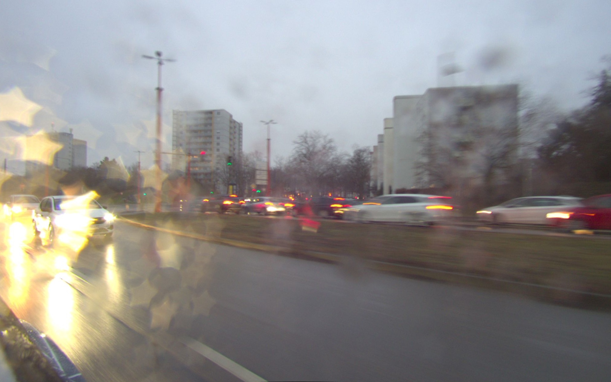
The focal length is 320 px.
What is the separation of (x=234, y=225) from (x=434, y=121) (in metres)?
46.3

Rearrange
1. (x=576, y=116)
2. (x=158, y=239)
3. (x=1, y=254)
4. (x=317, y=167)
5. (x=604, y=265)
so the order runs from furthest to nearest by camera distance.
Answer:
(x=317, y=167) → (x=576, y=116) → (x=158, y=239) → (x=1, y=254) → (x=604, y=265)

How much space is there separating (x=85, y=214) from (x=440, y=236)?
12.4 metres

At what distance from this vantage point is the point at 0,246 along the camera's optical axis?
9.72 meters

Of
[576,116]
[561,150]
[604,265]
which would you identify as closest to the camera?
[604,265]

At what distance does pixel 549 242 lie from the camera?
8862 mm

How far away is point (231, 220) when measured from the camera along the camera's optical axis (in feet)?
59.3

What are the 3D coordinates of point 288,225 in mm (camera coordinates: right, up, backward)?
(-612, -1652, -15345)

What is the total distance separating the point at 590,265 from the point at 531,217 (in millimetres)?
11671

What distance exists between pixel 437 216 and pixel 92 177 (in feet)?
43.7

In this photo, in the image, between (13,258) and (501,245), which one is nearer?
(13,258)

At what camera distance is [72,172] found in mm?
11012

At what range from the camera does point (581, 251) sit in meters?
7.79

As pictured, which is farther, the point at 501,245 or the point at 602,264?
the point at 501,245

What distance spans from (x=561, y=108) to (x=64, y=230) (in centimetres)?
3444

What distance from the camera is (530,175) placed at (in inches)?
1255

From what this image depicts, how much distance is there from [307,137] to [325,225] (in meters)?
56.3

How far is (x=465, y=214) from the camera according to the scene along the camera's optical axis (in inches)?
543

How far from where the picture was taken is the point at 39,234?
11.4 meters

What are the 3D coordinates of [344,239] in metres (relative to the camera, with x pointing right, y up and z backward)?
(1.41, -1.57, -10.30)

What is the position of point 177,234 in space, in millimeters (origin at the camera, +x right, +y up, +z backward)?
(-4494, -1586, -11520)

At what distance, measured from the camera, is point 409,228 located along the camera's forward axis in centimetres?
1261

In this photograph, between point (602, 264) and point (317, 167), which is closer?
point (602, 264)
